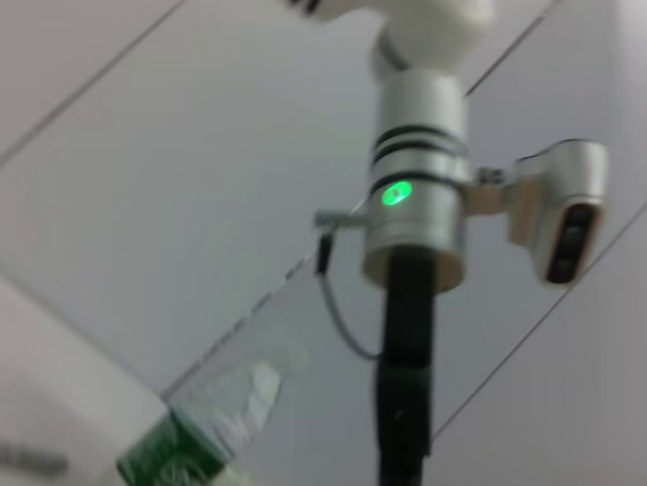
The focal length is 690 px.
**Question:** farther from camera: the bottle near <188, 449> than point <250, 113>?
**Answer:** no

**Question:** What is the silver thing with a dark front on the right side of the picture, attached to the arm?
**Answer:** It looks like a camera mounted on the side of a robot arm.

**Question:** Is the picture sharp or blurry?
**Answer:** Rather blurry and soft

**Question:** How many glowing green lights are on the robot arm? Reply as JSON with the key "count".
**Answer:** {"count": 1}

